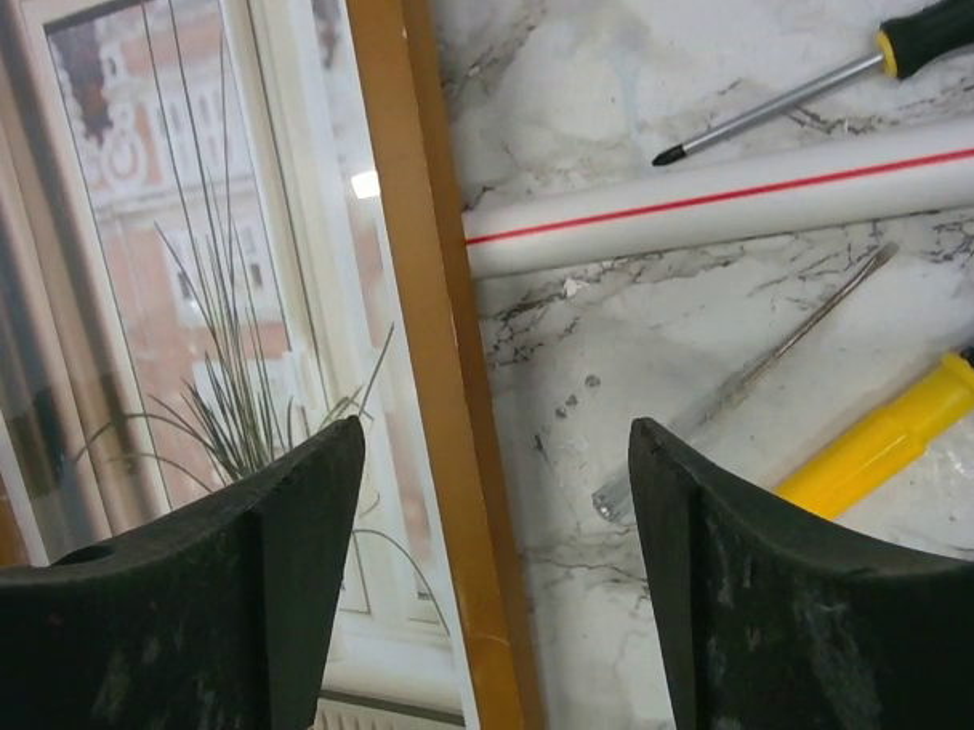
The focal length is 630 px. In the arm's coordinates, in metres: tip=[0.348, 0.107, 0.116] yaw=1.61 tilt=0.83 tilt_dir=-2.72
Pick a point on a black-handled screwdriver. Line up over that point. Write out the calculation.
Black-handled screwdriver: at (945, 34)
Where the gripper would land: (605, 371)
Error right in the image: about 0.104 m
Error up in the image: about 0.102 m
Image right, in the arm's axes = (cos(yaw), sin(yaw)) = (cos(1.61), sin(1.61)) = (-0.039, 0.999)
Image up, in the arm's axes = (-sin(yaw), cos(yaw)) = (-0.999, -0.039)
Move = error right * image right + error up * image up = 0.104 * (-0.039, 0.999) + 0.102 * (-0.999, -0.039) = (-0.106, 0.100) m
Goal = tip + move = (0.348, 0.107) + (-0.106, 0.100) = (0.242, 0.207) m
Distance to move = sqrt((-0.106)^2 + 0.100^2) = 0.146 m
Lined up before the move (within 0.02 m)? 0.146 >= 0.02, so no
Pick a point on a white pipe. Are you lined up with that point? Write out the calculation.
White pipe: at (737, 202)
Where the gripper would land: (605, 371)
Error right in the image: about 0.049 m
Error up in the image: about 0.057 m
Image right, in the arm's axes = (cos(yaw), sin(yaw)) = (cos(1.61), sin(1.61)) = (-0.039, 0.999)
Image up, in the arm's axes = (-sin(yaw), cos(yaw)) = (-0.999, -0.039)
Move = error right * image right + error up * image up = 0.049 * (-0.039, 0.999) + 0.057 * (-0.999, -0.039) = (-0.059, 0.047) m
Goal = tip + move = (0.348, 0.107) + (-0.059, 0.047) = (0.289, 0.154) m
Distance to move = sqrt((-0.059)^2 + 0.047^2) = 0.075 m
Lined up (within 0.02 m)? 0.075 >= 0.02, so no
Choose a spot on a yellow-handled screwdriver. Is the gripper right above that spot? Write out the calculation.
Yellow-handled screwdriver: at (881, 442)
Where the gripper would land: (605, 371)
Error right in the image: about 0.093 m
Error up in the image: about -0.019 m
Image right, in the arm's axes = (cos(yaw), sin(yaw)) = (cos(1.61), sin(1.61)) = (-0.039, 0.999)
Image up, in the arm's axes = (-sin(yaw), cos(yaw)) = (-0.999, -0.039)
Move = error right * image right + error up * image up = 0.093 * (-0.039, 0.999) + (-0.019) * (-0.999, -0.039) = (0.015, 0.094) m
Goal = tip + move = (0.348, 0.107) + (0.015, 0.094) = (0.363, 0.201) m
Distance to move = sqrt(0.015^2 + 0.094^2) = 0.095 m
Lined up (within 0.02 m)? 0.095 >= 0.02, so no
